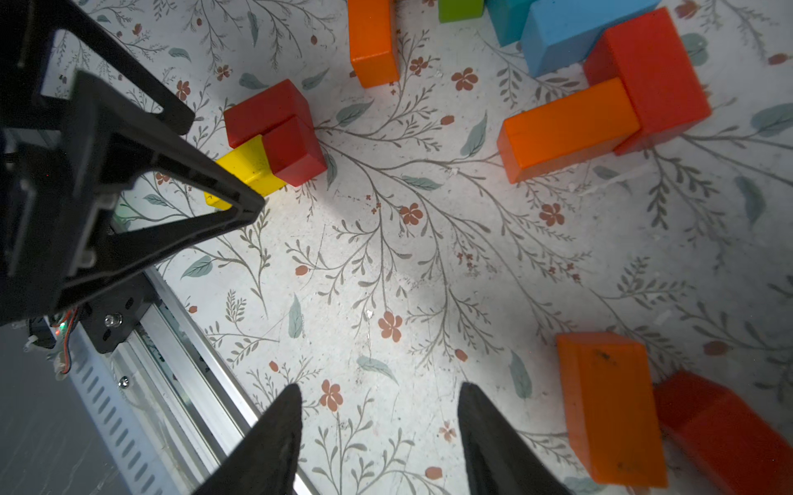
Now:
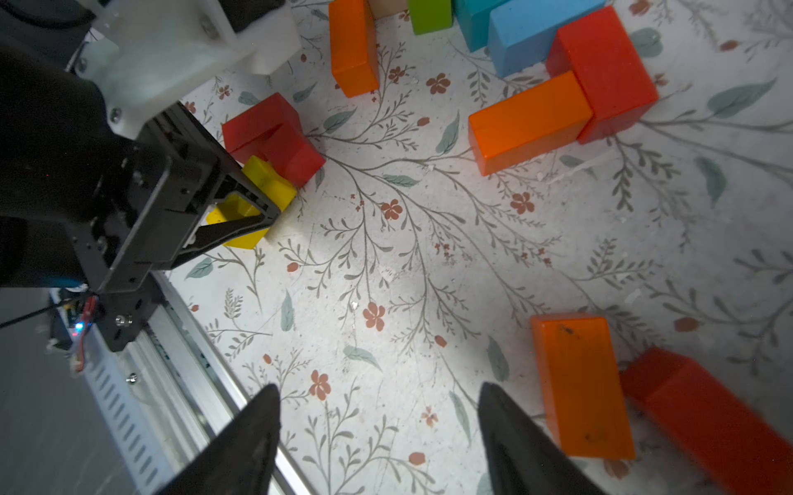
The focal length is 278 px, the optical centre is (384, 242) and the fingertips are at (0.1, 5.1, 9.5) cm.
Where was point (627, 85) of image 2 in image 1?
[679, 98]
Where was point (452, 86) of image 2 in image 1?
[479, 83]
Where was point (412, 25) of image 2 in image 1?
[438, 12]
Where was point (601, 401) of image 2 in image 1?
[635, 430]
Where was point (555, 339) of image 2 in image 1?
[589, 363]
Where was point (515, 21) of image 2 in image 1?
[559, 18]
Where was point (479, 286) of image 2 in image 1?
[503, 299]
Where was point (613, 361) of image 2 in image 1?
[649, 389]
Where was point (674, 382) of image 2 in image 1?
[710, 413]
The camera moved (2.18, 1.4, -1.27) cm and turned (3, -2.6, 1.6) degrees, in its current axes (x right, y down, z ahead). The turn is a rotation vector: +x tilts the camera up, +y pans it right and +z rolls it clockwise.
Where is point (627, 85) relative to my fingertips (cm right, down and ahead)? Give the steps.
Match in image 1: (679, 98)
Lens distortion: small
Corrected for the turn = (679, 98) rotated by (-3, 2.6, -1.6) degrees = (694, 101)
Parallax in x = 694 − 627 = 67 px
Pixels from centre = 694 − 384 = 310 px
Depth = (focal length × move right − pixels from centre × move ahead) / parallax = (278 × 2.18 − 310 × (-1.27)) / 67 = (606.04 − (-393.7)) / 67 = 999.74 / 67 = 14.9 cm
Right of the camera ≈ 13.1 cm
Down from the camera ≈ -7.9 cm
Offset = (right, down, depth) − fingertips = (13.1, -7.9, 14.9) − (0.1, 5.1, 9.5) = (13.0, -13.0, 5.4) cm
If I closed now, would that point be between the fingertips? no
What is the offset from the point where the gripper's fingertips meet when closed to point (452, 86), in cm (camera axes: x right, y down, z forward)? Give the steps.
Match in image 1: (479, 83)
Lens distortion: small
Corrected for the turn = (479, 83) rotated by (-3, 2.6, -1.6) degrees = (486, 97)
Parallax in x = 486 − 452 = 34 px
Pixels from centre = 486 − 384 = 102 px
Depth = (focal length × move right − pixels from centre × move ahead) / parallax = (278 × 2.18 − 102 × (-1.27)) / 34 = (606.04 − (-129.54)) / 34 = 735.58 / 34 = 21.6 cm
Right of the camera ≈ 5.3 cm
Down from the camera ≈ -11.3 cm
Offset = (right, down, depth) − fingertips = (5.3, -11.3, 21.6) − (0.1, 5.1, 9.5) = (5.2, -16.4, 12.1) cm
If I closed now, would that point be between the fingertips? no
